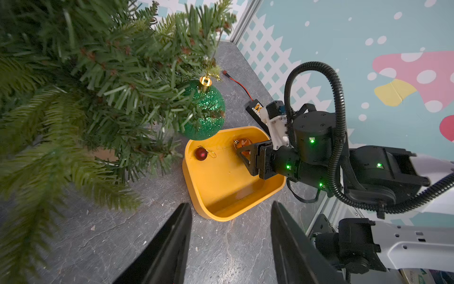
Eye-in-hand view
### From where the fingers are now, what move reaches the glittery green ornament at 206,110? Give all three directions. I need it in m. No need to be exact.
left by 0.02 / up by 0.05 / forward by 0.05

